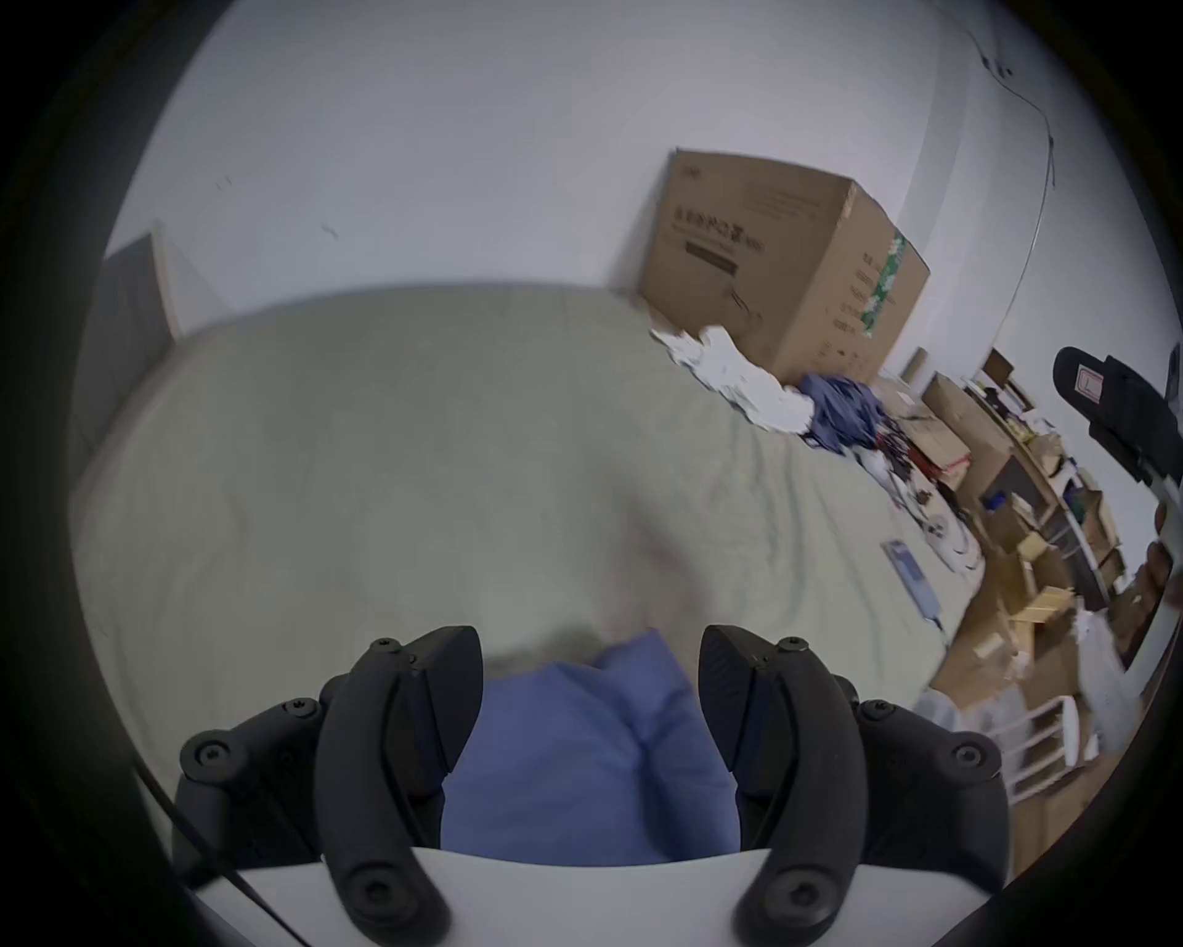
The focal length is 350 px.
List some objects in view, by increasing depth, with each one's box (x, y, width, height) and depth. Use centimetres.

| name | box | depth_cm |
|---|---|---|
| cardboard box | [641, 152, 288, 231] | 50.7 |
| blue cloth | [798, 374, 85, 79] | 60.7 |
| white cloth | [652, 326, 163, 108] | 66.1 |

